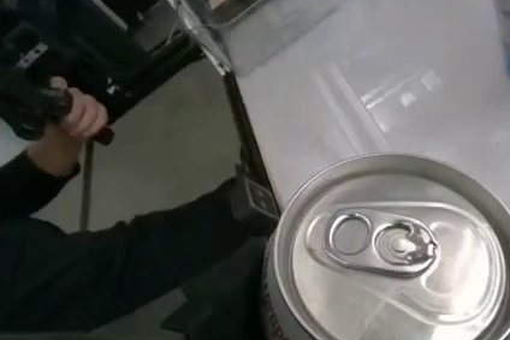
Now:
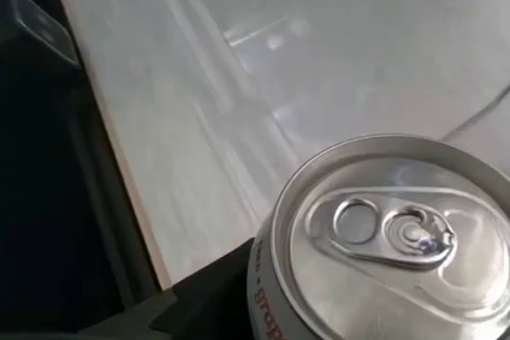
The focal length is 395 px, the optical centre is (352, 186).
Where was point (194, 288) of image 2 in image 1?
on the gripper
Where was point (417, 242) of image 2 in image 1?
moved
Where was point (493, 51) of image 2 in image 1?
out of view
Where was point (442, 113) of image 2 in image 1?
out of view
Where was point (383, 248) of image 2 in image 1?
moved
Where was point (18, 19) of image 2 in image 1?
[251, 203]
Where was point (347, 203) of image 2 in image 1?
moved
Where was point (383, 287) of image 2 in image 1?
moved
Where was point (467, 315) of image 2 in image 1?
moved
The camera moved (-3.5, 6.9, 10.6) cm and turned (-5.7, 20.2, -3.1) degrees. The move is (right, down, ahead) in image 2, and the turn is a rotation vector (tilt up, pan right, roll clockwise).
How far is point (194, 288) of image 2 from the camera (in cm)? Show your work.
Same point in image 1: it moves with the camera, so can't triangulate
Estimated depth ≈ 7.4 cm
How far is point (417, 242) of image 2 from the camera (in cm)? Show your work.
Same point in image 1: it moved, so can't triangulate
Estimated depth ≈ 7.7 cm
